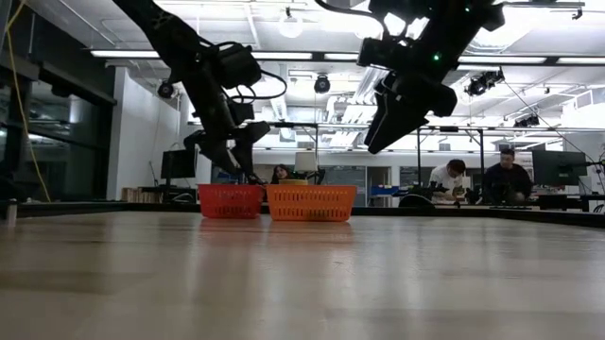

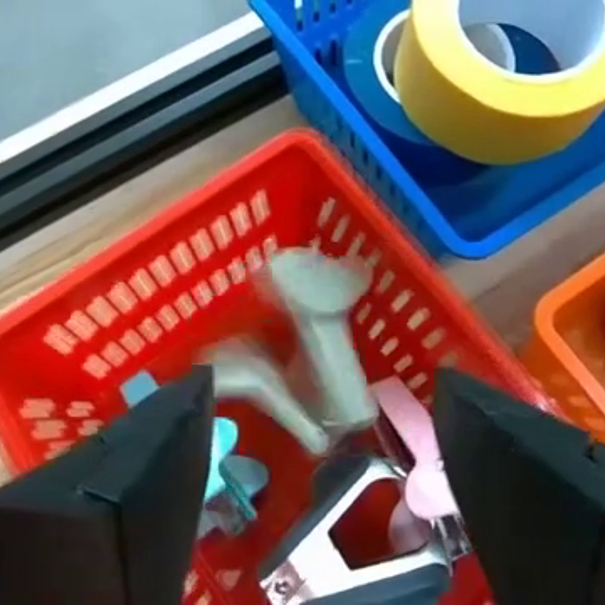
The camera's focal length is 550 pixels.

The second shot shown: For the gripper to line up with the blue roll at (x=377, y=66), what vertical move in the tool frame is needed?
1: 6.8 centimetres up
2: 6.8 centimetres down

1

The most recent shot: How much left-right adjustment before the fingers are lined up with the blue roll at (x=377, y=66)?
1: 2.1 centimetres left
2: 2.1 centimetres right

2

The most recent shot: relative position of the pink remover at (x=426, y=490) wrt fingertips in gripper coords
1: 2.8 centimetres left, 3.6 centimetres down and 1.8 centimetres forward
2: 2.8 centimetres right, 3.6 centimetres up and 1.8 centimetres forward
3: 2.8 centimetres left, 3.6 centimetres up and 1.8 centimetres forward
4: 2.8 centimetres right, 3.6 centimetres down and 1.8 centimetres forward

4

